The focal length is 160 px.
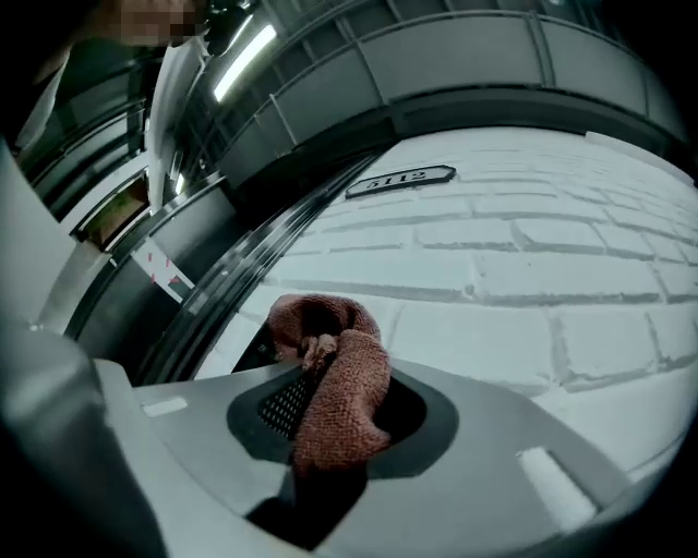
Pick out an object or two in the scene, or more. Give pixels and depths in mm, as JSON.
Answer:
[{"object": "cloth", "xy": [340, 384], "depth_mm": 66}]

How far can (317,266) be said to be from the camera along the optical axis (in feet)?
0.756

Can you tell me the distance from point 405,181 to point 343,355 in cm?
37.8

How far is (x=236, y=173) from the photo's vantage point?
2.117 meters

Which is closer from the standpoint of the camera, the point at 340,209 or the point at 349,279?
the point at 349,279

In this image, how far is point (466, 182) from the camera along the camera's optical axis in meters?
0.252

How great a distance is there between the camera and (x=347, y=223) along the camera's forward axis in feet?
0.956

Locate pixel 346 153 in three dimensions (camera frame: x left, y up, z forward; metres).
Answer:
(0.027, 1.423, 1.631)

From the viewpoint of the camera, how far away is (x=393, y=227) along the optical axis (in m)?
0.229

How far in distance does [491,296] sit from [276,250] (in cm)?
32.2

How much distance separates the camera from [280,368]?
80mm

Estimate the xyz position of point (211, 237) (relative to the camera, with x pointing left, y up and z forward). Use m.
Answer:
(1.601, 0.466, 1.566)

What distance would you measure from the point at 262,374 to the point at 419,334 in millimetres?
107

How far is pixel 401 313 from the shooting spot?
13.3 centimetres

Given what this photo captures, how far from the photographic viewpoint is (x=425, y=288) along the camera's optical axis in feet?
0.458

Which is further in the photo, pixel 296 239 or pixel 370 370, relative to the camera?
pixel 296 239

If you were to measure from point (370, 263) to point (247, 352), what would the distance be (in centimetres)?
15.9

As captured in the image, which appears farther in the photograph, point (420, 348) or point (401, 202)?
point (401, 202)
